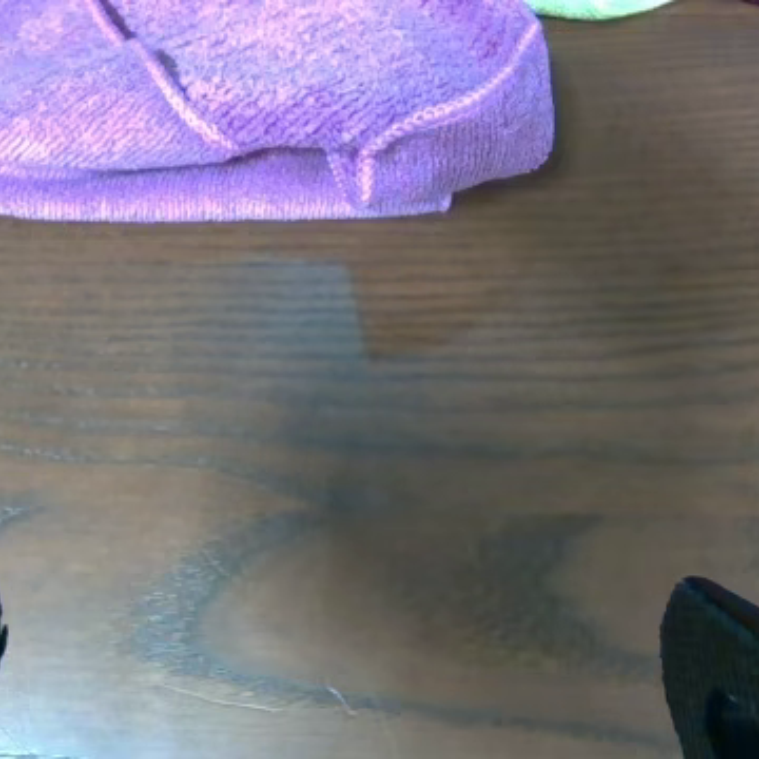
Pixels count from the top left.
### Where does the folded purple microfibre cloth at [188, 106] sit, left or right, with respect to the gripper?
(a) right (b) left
(b) left

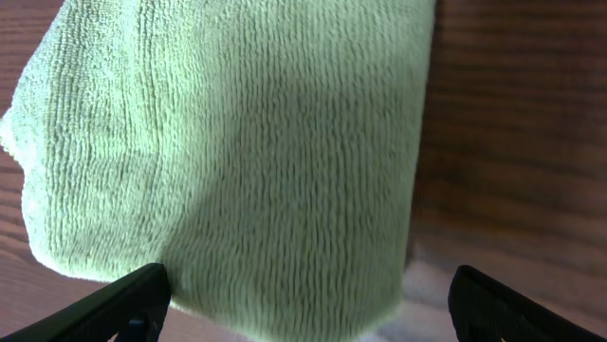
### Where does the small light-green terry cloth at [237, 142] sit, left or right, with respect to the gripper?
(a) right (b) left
(b) left

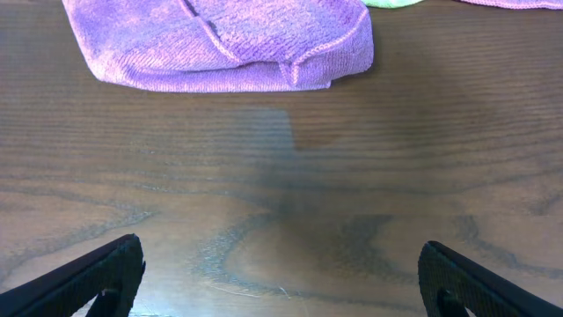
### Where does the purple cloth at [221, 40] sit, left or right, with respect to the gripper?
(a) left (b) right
(a) left

